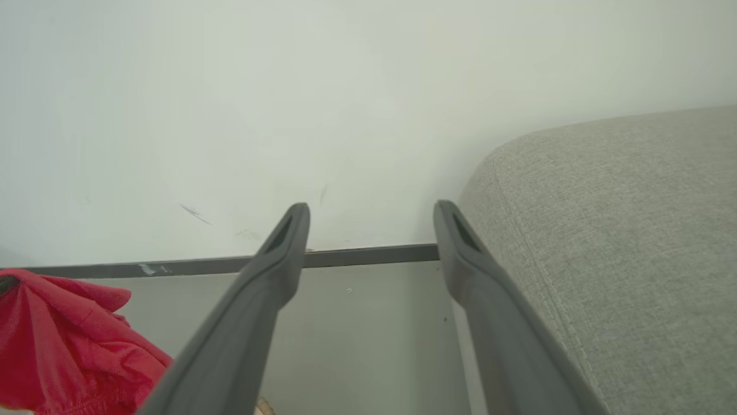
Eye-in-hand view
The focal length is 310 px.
Distance of point x=277, y=106 from camera < 600 millimeters? Yes or no?
=> Yes
point x=408, y=183 further than 1000 millimeters from cam
Yes or no?
=> No
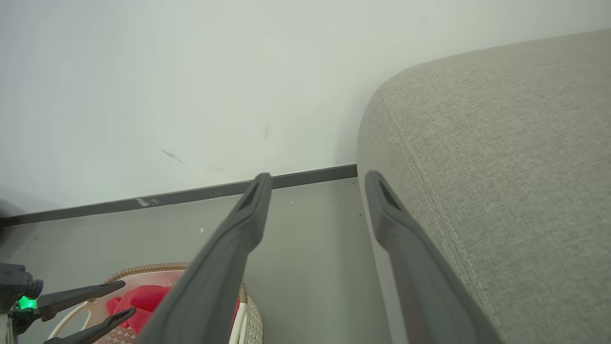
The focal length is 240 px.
Distance of point x=460, y=164 from camera < 80 millimeters? Yes or no?
=> No
point x=49, y=268 further than 500 millimeters from cam
Yes or no?
=> Yes
